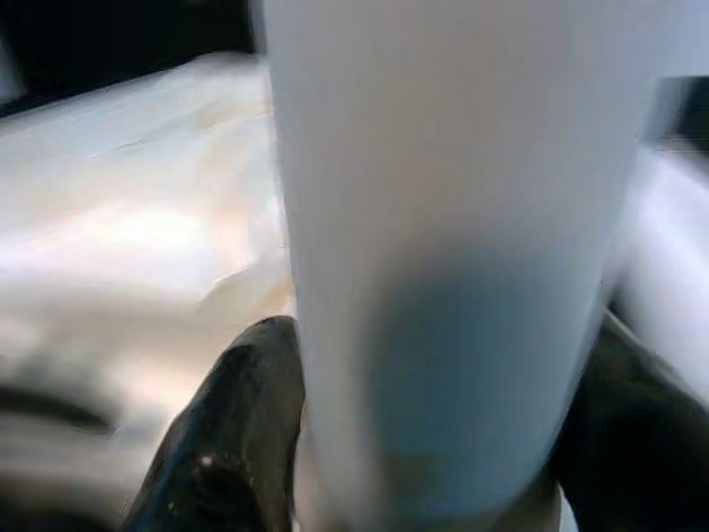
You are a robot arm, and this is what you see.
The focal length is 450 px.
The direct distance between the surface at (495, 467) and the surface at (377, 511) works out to 0.018 meters.
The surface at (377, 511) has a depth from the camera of 0.062 meters.
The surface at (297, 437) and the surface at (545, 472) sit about 0.036 meters from each other.
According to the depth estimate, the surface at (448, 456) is 0.056 meters from the camera.
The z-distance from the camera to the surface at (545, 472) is 0.064 meters.
